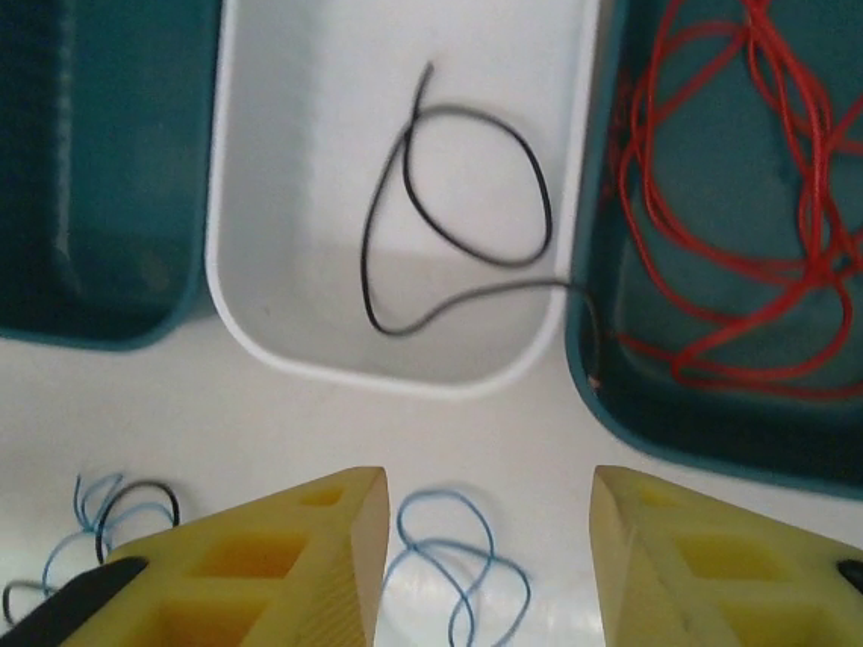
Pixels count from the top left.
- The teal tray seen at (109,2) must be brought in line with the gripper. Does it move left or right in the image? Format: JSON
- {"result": "right"}
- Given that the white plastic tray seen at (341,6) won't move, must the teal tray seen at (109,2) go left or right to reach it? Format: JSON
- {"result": "right"}
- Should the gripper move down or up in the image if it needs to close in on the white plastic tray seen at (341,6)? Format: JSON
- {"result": "up"}
